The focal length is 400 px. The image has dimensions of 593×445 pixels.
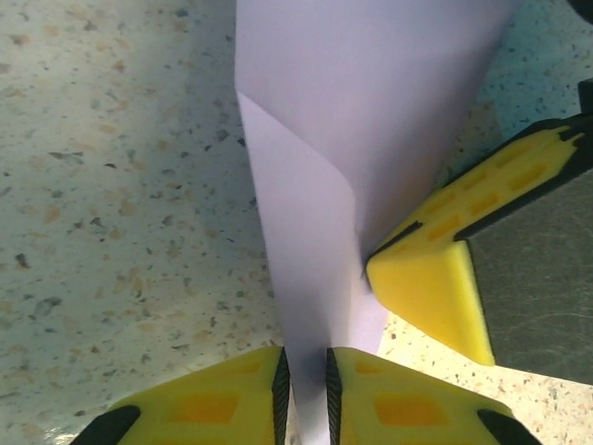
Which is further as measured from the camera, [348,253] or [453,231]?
[348,253]

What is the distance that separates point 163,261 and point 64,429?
47 mm

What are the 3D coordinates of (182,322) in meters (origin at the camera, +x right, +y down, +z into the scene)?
(-0.031, 0.027, 0.107)

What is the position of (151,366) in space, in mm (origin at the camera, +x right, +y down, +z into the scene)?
(-38, 38, 105)

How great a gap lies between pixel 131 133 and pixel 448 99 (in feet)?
0.33

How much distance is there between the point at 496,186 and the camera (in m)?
0.10

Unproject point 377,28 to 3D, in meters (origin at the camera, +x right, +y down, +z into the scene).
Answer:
(0.025, -0.059, 0.120)

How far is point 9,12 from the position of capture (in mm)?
87

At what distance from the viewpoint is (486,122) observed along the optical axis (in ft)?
0.47

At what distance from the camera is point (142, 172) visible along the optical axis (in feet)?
0.33

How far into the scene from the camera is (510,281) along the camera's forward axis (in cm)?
8.8

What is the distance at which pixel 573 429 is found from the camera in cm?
17.8

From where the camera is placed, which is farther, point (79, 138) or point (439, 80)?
point (439, 80)

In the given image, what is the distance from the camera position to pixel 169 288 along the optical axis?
0.10m

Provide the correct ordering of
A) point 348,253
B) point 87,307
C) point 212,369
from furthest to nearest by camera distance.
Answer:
point 348,253 > point 87,307 > point 212,369

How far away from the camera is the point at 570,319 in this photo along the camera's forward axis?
0.09 meters

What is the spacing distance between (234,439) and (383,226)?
0.08m

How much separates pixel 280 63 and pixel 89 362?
9.3 centimetres

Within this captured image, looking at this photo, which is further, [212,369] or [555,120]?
[555,120]

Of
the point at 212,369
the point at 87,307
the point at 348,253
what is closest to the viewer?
the point at 212,369

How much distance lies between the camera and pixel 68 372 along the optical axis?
3.82 inches

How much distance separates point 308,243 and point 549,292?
0.06 metres
